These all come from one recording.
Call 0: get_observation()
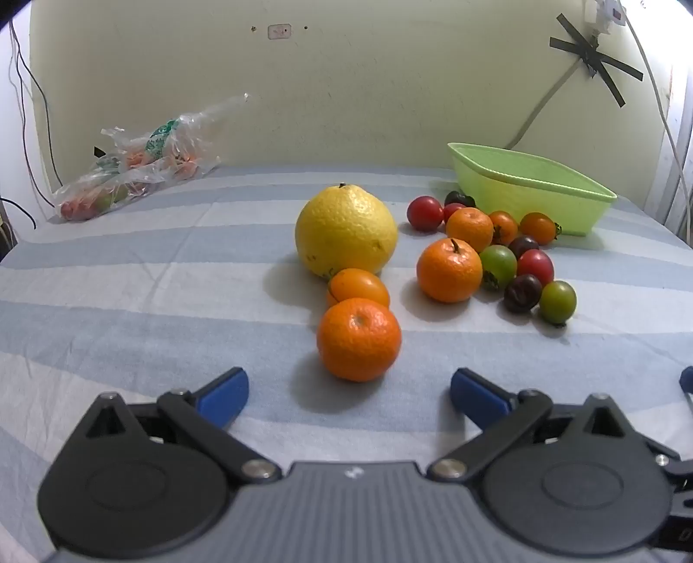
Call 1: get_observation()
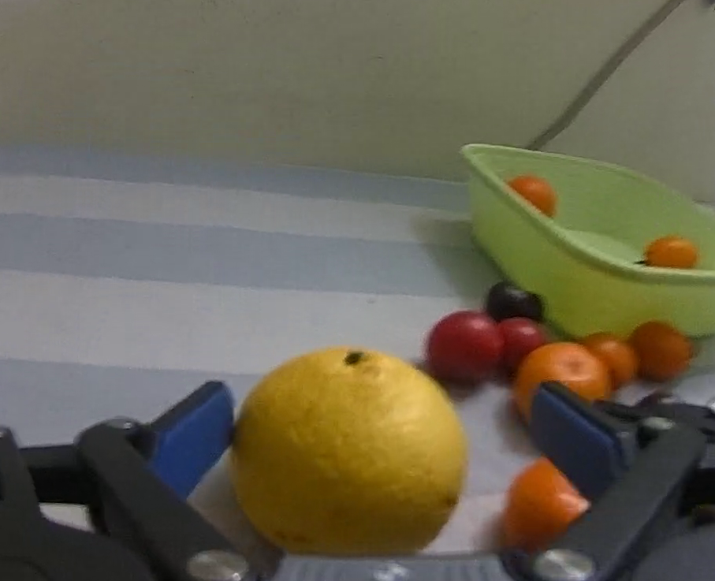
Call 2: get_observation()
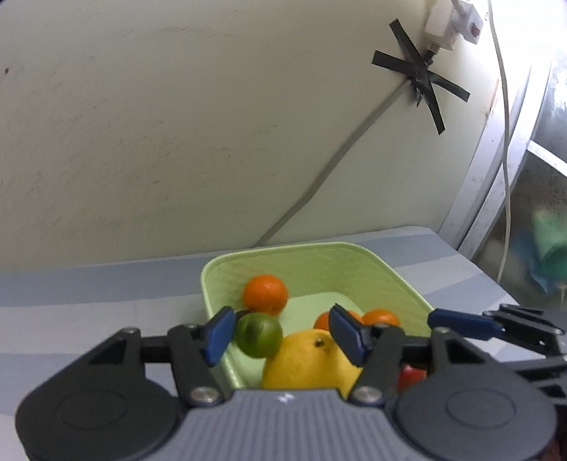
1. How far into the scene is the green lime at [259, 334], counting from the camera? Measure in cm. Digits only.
16.1
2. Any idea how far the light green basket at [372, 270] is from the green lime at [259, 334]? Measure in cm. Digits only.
15.3
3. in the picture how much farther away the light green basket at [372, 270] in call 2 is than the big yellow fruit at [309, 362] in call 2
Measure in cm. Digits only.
12.6
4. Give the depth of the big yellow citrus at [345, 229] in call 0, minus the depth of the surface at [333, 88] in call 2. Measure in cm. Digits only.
-8.7
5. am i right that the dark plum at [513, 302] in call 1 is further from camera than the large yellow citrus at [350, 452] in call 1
yes
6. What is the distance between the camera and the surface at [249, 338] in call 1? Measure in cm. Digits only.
24.7
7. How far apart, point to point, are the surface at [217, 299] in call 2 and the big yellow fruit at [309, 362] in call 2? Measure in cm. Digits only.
10.4
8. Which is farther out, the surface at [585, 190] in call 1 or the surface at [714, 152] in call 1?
surface at [714, 152] in call 1
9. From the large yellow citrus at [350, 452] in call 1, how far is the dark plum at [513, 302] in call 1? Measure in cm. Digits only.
16.2
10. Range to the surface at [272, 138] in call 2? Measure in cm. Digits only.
28.1
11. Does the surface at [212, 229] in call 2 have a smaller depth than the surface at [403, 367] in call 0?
no
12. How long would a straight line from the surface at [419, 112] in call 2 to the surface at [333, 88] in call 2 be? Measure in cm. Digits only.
15.7
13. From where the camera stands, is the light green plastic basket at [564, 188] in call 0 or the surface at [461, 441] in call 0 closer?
surface at [461, 441] in call 0
